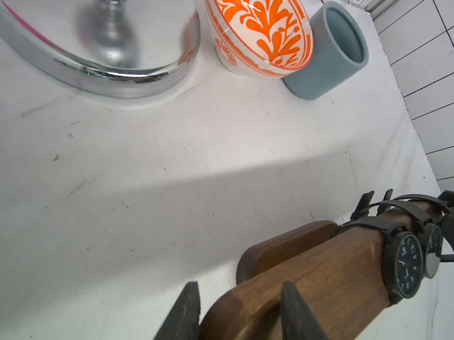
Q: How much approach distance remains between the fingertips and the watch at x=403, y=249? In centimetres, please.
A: Approx. 4.3 centimetres
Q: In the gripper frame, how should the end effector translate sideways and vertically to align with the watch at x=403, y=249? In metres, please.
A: 0.107 metres to the right; 0.022 metres down
